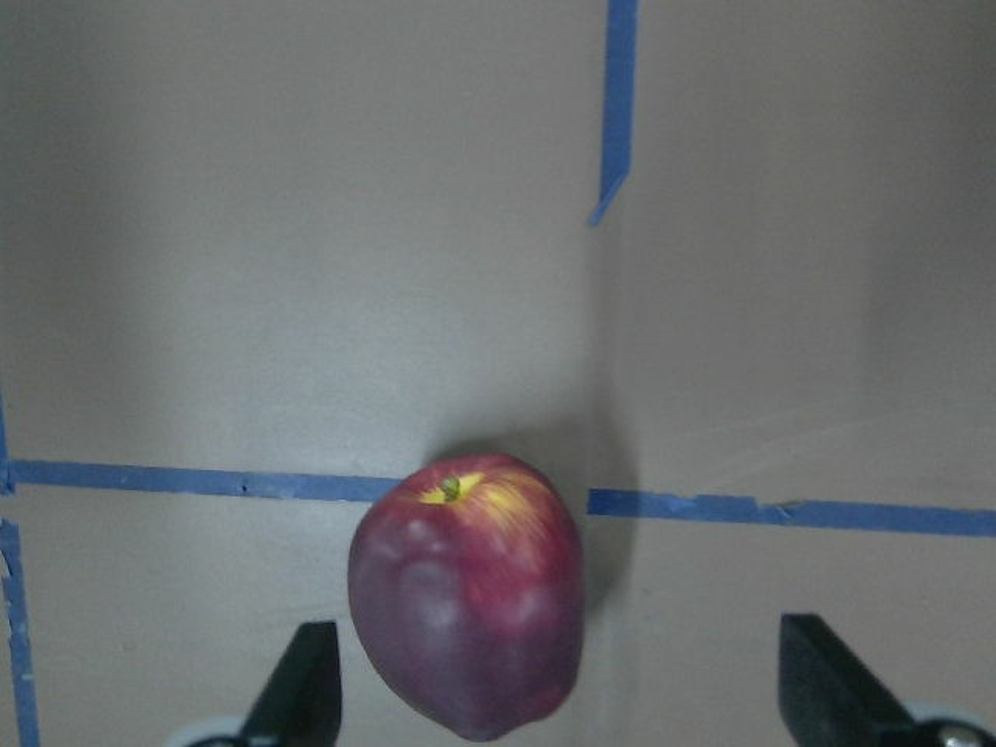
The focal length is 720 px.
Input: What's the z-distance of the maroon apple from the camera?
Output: 21.3 centimeters
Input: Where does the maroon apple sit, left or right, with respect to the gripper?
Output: left
